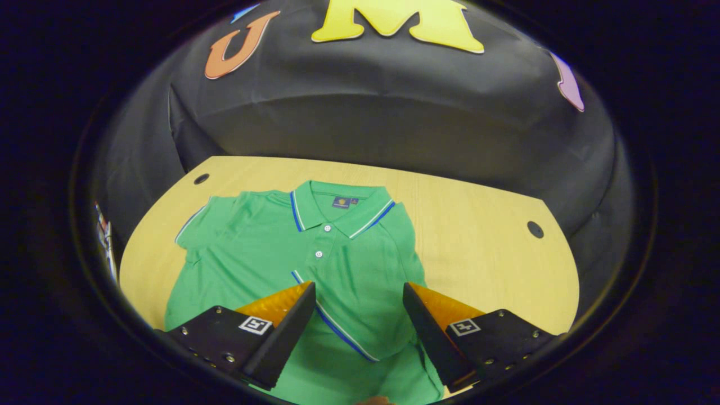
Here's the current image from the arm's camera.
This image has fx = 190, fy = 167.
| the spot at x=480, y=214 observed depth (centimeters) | 29.2 |
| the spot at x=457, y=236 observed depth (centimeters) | 25.3 |
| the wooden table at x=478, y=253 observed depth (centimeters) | 22.5 |
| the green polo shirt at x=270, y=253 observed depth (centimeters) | 21.2 |
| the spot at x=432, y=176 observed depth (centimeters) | 38.3 |
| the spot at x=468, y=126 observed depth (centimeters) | 28.9 |
